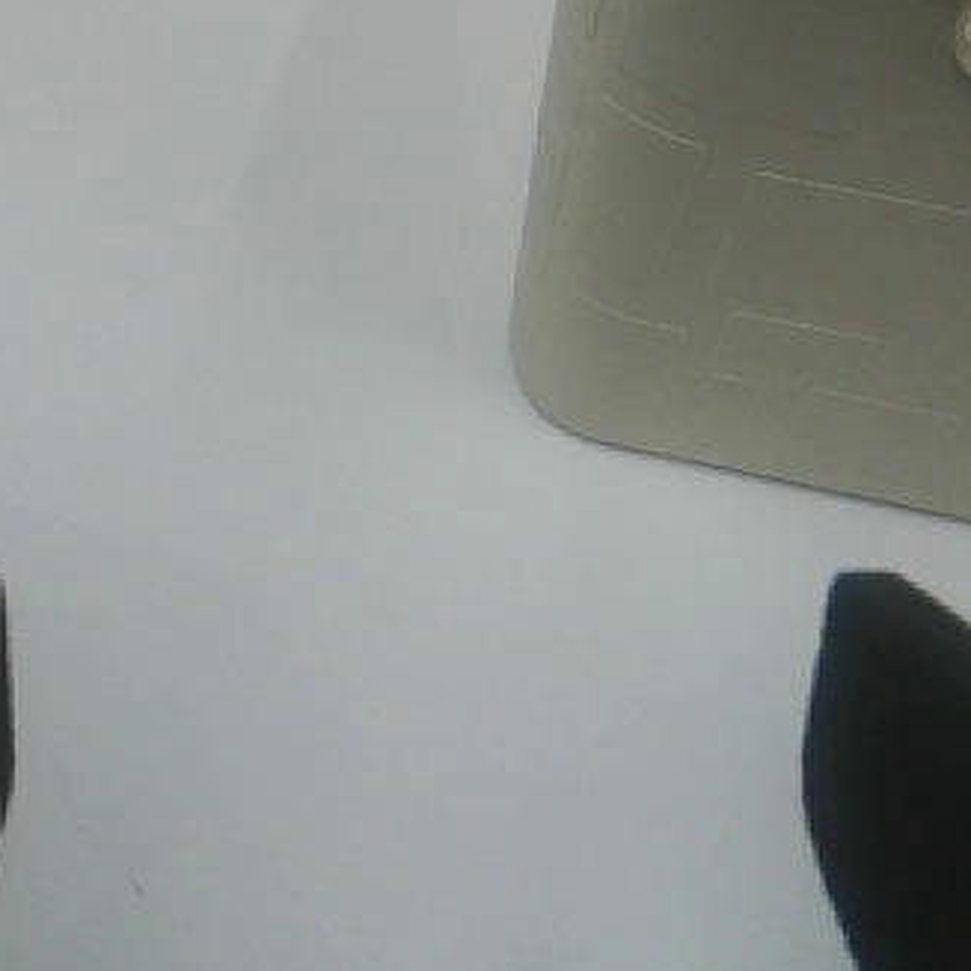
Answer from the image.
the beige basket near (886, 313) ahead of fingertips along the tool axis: 22.5 centimeters.
